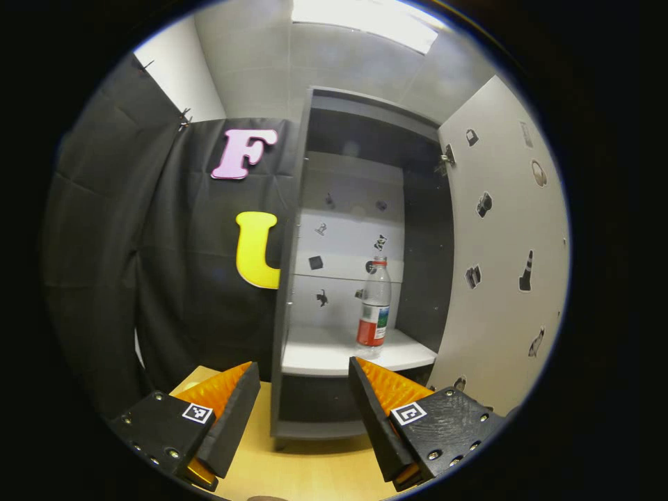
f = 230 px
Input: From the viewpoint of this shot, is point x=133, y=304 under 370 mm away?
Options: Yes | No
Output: No
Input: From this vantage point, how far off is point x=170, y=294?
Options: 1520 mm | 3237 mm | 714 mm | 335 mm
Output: 714 mm
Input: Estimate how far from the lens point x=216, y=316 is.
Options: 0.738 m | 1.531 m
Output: 0.738 m
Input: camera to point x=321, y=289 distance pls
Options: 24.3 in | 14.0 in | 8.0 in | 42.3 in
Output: 24.3 in
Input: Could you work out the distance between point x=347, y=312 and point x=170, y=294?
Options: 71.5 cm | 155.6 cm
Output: 71.5 cm
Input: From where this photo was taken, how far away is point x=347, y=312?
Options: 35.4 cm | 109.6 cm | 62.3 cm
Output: 62.3 cm
